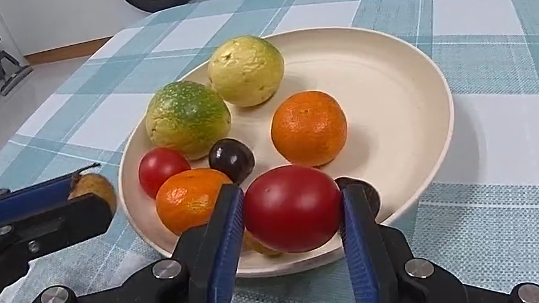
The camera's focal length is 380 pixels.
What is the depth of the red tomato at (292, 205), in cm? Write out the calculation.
Real span ≈ 2.7 cm
Opposite edges: (292, 165), (292, 251)
Span in the image = 251 - 165 = 86 px
Depth = focal length * real span / span in the image = 380 * 2.7 / 86 = 11.9 cm
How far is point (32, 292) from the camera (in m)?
0.177
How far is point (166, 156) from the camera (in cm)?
19.8
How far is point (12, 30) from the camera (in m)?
1.826
